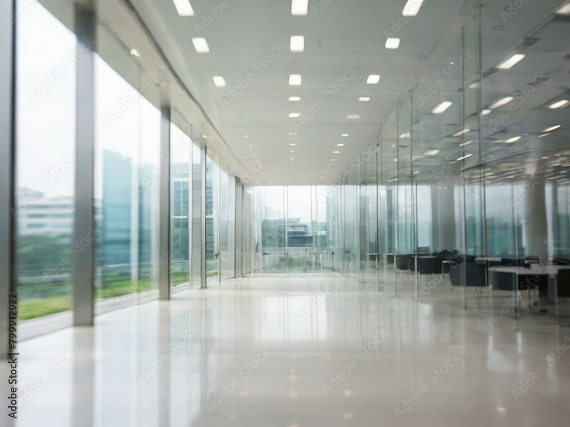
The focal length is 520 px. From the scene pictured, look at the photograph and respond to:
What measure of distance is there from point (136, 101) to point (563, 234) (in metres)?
8.63

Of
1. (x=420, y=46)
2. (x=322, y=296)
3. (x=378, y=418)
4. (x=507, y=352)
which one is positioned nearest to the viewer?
(x=378, y=418)

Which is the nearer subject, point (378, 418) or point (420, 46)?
point (378, 418)

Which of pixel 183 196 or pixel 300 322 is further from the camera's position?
pixel 183 196

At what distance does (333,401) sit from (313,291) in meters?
10.7

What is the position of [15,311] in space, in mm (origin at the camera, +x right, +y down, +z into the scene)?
(-3091, 1129, 5961)

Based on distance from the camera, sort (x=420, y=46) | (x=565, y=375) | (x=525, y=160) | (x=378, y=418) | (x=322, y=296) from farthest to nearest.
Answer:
(x=322, y=296), (x=525, y=160), (x=420, y=46), (x=565, y=375), (x=378, y=418)

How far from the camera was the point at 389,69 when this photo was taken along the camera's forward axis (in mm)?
9164

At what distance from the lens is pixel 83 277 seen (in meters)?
8.22

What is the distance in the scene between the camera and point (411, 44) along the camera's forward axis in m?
8.05

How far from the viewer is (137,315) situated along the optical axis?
377 inches

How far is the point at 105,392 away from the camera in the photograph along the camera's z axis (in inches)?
170

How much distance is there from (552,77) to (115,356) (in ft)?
24.0

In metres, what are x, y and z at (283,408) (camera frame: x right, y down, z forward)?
(-0.01, 1.45, 3.87)

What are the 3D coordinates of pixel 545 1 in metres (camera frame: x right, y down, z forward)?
(3.29, -2.68, 6.55)

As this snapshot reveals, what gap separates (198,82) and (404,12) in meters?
4.52

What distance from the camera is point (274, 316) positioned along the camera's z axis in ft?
30.0

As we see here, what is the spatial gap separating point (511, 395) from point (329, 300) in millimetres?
7855

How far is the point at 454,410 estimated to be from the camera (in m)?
3.82

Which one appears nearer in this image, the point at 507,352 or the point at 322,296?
the point at 507,352

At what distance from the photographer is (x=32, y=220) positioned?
663 cm

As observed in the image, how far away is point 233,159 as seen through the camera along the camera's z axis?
18750mm

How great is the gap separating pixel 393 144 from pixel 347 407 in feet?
33.7
